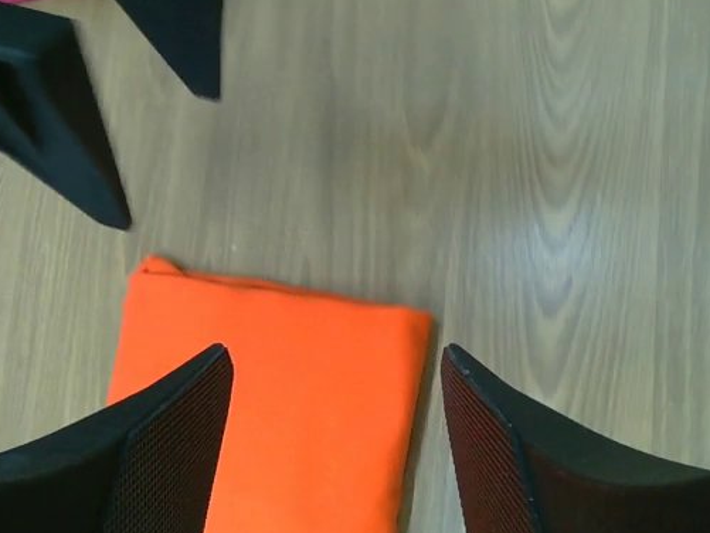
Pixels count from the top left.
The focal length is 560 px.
- Can you tell how far point (475,270) is from the camera? Report lengths in centimeters. Digits only.
= 27.6
- Please report the distance between the lens and point (478,23). Report lengths in centimeters. Digits only.
= 29.6
- Say the depth of point (299,14). Report lengths in centimeters. Digits only.
= 35.1
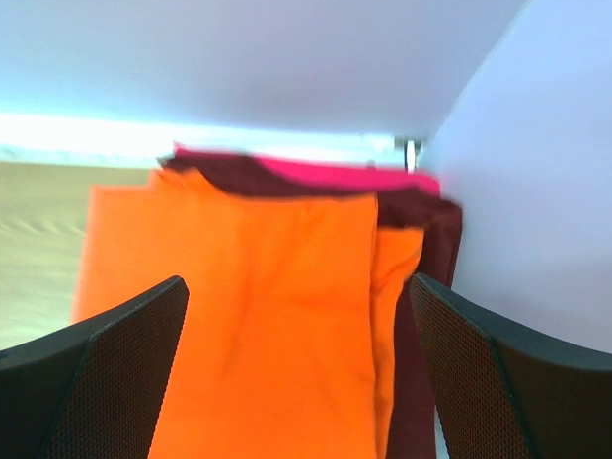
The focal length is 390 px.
- Can you tell how far point (555,345) is from the camera? Report lengths in centimeters. Digits only.
= 7.9
- Please report the distance between the lens and point (99,173). Report lengths in centimeters. Digits only.
= 36.2
- Say the depth of point (336,245). Report lengths in centimeters. Digits only.
= 31.4
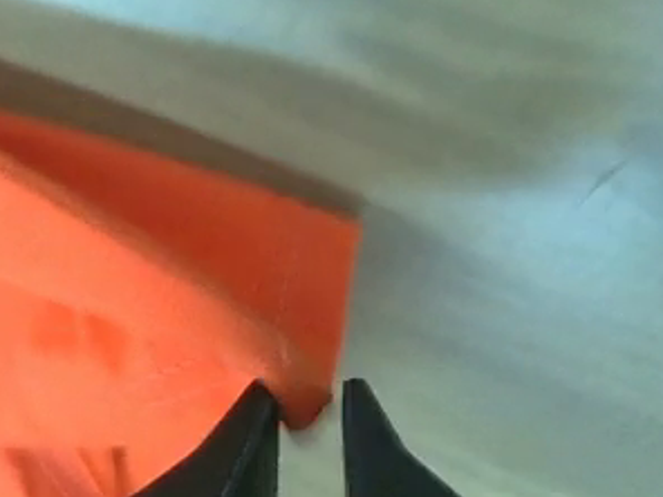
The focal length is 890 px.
- Can you tell how far point (657,383) is from the camera? Report lengths in centimeters. Digits only.
= 19.4
- Please report the distance between the lens and point (417,439). Report lengths in centimeters. Digits only.
= 21.5
- Say the depth of point (574,135). Report lengths in centimeters. Digits only.
= 17.1
